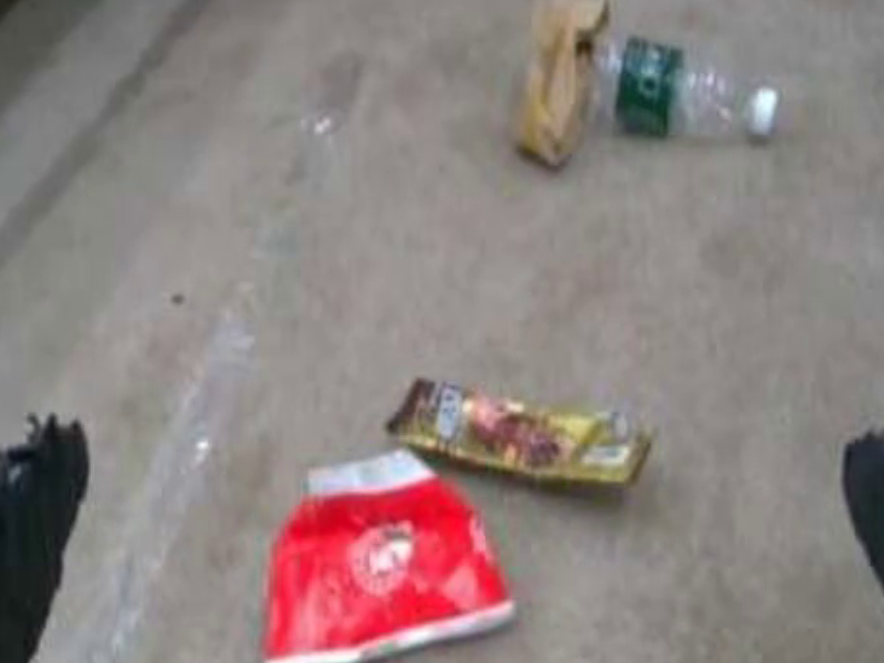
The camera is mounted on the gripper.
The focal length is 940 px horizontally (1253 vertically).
What is the longest measurement of the yellow-brown wrapper located at (519, 432)? Report lengths in centimeters. Use a full sentence.
Answer:
Measured end to end, the yellow-brown wrapper located at (519, 432) is approximately 19.8 centimeters.
For this image, determine the depth of the green-labelled bottle. Report lengths in centimeters. Use a full sentence.
Answer:
The green-labelled bottle sits 90.3 centimeters from the camera.
Which sits in front relative to the camera, the tan paper wrapper located at (559, 78) or the red snack bag? Use a full sentence.
Answer:
Comparing the tan paper wrapper located at (559, 78) with the red snack bag, the nearer to the camera is the red snack bag.
i wonder if the yellow-brown wrapper located at (519, 432) is wider than 4 centimeters
Answer:
yes
